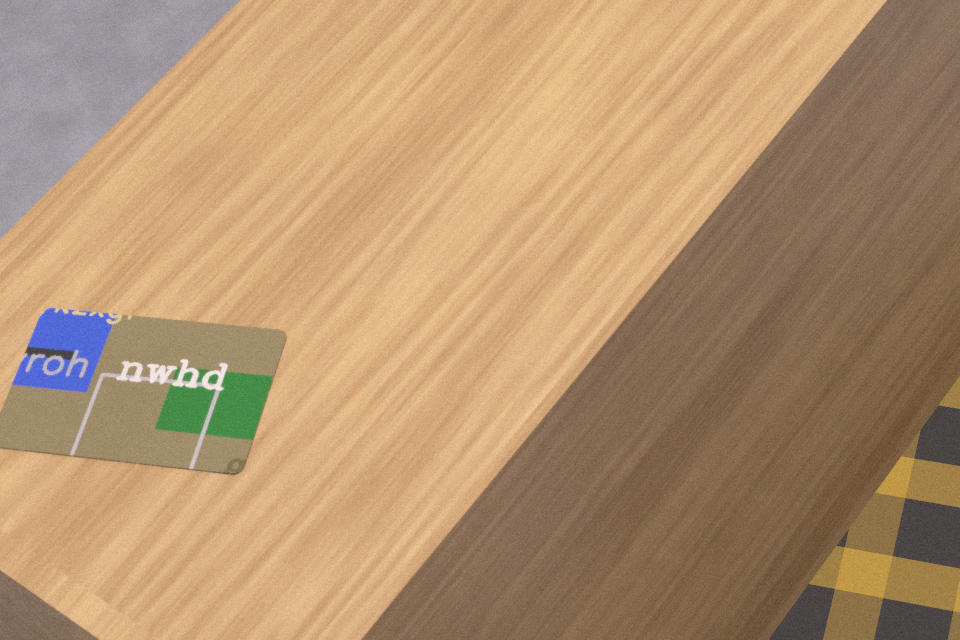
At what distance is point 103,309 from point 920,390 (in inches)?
15.95

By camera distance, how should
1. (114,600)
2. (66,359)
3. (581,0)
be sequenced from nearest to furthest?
1. (114,600)
2. (66,359)
3. (581,0)

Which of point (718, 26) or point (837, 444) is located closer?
point (718, 26)

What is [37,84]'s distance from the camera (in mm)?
2198

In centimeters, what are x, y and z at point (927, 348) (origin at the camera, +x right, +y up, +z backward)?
(19.5, -1.2, -92.3)

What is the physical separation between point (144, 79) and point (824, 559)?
138.3cm

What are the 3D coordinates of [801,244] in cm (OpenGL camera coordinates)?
(11.4, 2.7, -75.0)

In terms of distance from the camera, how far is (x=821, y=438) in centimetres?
86.0

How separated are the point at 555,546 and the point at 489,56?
17.1cm

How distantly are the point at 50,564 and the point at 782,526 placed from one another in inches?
13.47

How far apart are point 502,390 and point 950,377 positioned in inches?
15.07

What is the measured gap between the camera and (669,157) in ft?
2.271

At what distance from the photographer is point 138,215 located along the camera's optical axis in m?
0.715

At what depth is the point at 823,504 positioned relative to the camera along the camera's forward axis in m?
0.900

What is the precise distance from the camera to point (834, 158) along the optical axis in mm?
740

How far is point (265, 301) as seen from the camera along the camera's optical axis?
2.248 feet

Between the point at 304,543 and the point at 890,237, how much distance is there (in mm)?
303

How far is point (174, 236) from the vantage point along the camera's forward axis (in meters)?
0.707

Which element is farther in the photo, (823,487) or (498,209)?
(823,487)

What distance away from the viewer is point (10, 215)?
209.8cm

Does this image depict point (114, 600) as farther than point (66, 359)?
No

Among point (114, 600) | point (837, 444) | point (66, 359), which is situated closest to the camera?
point (114, 600)

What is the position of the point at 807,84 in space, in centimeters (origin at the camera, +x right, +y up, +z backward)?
(10.8, 7.8, -70.1)
